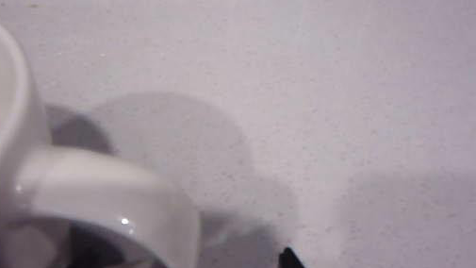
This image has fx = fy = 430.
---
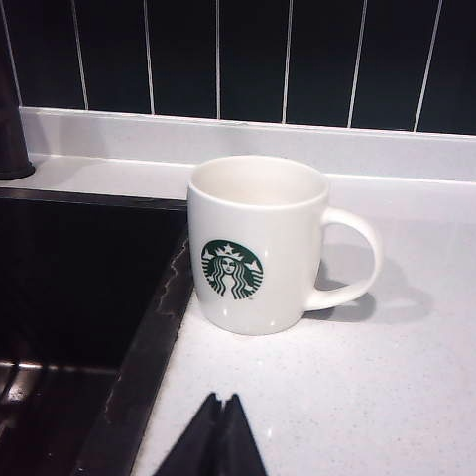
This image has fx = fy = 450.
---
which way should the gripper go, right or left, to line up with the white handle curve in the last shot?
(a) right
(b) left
a
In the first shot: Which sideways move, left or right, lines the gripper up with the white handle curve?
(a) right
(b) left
b
